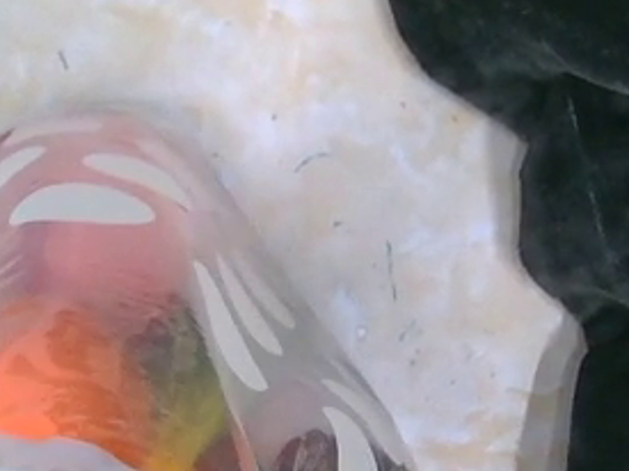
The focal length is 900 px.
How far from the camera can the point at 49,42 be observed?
354mm

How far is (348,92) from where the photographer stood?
0.377m

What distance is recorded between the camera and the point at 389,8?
384 mm

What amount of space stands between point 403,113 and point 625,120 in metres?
0.094

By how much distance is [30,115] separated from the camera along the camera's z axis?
1.148 feet

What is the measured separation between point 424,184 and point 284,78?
7.1cm

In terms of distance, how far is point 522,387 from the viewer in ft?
1.250

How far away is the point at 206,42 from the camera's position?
0.367 metres

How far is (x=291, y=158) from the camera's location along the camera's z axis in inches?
14.56

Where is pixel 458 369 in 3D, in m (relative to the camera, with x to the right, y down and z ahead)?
(0.061, 0.057, 0.376)

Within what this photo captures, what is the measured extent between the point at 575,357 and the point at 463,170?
0.095 metres

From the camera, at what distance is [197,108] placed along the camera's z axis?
36.4 centimetres

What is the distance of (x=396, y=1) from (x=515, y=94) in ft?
0.200

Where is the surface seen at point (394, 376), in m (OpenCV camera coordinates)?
(0.033, 0.059, 0.369)

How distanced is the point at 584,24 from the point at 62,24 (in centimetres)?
19.2

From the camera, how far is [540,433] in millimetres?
381

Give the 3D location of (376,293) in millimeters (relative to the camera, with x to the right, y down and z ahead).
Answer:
(25, 25, 371)

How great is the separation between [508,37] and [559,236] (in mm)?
77
